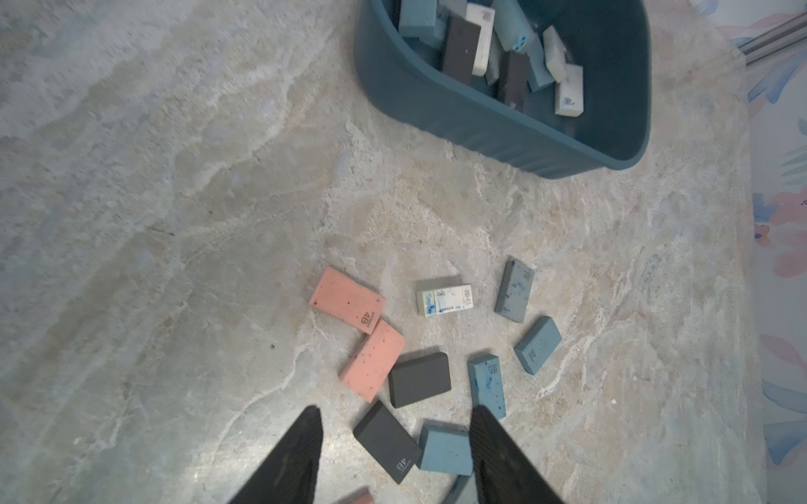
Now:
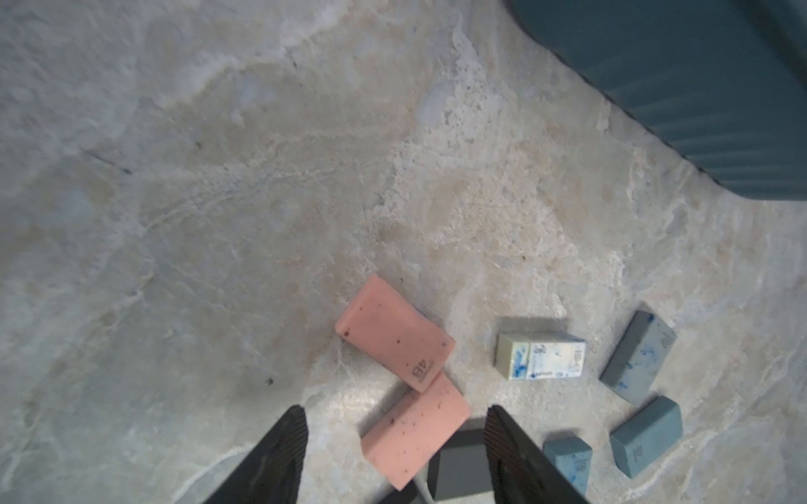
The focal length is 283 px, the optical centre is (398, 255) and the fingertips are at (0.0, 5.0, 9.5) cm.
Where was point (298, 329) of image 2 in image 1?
[285, 310]
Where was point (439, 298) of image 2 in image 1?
[372, 276]
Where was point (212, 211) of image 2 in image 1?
[222, 247]
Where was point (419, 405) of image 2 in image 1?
[370, 342]
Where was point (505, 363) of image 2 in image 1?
[422, 307]
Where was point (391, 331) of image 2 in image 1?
[342, 297]
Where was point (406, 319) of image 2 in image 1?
[351, 289]
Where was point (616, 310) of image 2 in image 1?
[492, 264]
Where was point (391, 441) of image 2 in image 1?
[357, 368]
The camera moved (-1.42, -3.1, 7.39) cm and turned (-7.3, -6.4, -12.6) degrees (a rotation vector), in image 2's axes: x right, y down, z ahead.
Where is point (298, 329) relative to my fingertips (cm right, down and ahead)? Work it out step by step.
Same point in image 1: (285, 310)
Lens distortion: small
Without the rotation = (285, 310) rotated by (7.3, 6.4, 12.6) degrees = (316, 251)
Disparity in y = 251 − 329 = -78 px
Pixels from centre = 251 − 255 = -4 px
Depth = (focal length × move down − pixels from centre × move ahead) ÷ disparity = (283 × (-3.1) − (-4) × 7.39) ÷ (-78) = (-877.3 − (-29.56)) ÷ (-78) = -847.74 ÷ (-78) = 10.9 cm
Right of the camera ≈ -3.8 cm
Down from the camera ≈ 2.6 cm
From the fingertips = (right, down, depth) − fingertips = (-3.8, 2.6, 10.9) − (0.0, 5.0, 9.5) = (-3.8, -2.4, 1.4) cm
Is that point where the fingertips would close? no
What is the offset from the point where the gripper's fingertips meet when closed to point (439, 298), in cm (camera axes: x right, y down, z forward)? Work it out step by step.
Same point in image 1: (372, 276)
Lens distortion: small
Without the rotation = (372, 276) rotated by (7.3, 6.4, 12.6) degrees = (403, 237)
Disparity in y = 237 − 298 = -61 px
Pixels from centre = 237 − 255 = -18 px
Depth = (focal length × move down − pixels from centre × move ahead) ÷ disparity = (283 × (-3.1) − (-18) × 7.39) ÷ (-61) = (-877.3 − (-133.02)) ÷ (-61) = -744.28 ÷ (-61) = 12.2 cm
Right of the camera ≈ 1.8 cm
Down from the camera ≈ 1.7 cm
From the fingertips = (right, down, depth) − fingertips = (1.8, 1.7, 12.2) − (0.0, 5.0, 9.5) = (1.8, -3.3, 2.7) cm
Is that point where the fingertips would close? no
